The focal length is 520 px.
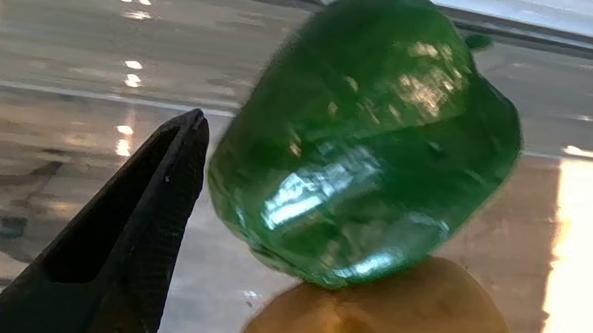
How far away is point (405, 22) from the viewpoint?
129 mm

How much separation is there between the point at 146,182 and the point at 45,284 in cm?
2.7

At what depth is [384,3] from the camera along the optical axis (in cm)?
13.5

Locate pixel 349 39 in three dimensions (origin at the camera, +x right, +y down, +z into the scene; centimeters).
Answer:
(1.4, -3.3, 13.3)

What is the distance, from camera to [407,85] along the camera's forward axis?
127 mm

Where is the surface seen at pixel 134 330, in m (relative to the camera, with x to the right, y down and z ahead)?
(-0.024, 0.025, 0.085)

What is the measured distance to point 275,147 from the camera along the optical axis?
0.136 metres

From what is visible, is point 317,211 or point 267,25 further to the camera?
point 267,25

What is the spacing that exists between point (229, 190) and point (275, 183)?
0.016 metres

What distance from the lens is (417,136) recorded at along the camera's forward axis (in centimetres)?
12.8

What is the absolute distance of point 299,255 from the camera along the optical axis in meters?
0.146

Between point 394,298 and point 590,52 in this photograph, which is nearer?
point 394,298

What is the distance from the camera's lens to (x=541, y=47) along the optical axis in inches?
9.02

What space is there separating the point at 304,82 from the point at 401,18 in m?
0.030

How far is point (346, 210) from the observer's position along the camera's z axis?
137mm

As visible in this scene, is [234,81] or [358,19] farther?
[234,81]

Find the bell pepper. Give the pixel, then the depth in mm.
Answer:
(365, 136), 128 mm
